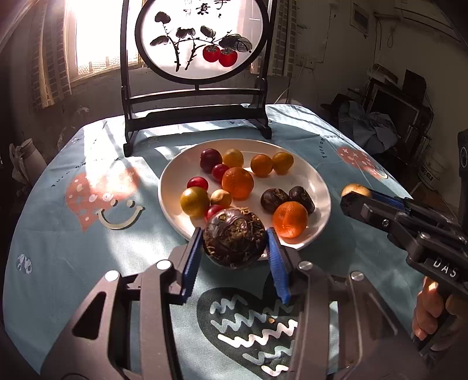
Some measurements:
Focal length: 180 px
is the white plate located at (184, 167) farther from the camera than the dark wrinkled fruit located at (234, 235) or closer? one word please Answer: Farther
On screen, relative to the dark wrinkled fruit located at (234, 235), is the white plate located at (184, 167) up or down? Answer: Up
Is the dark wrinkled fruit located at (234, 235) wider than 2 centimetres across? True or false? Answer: True
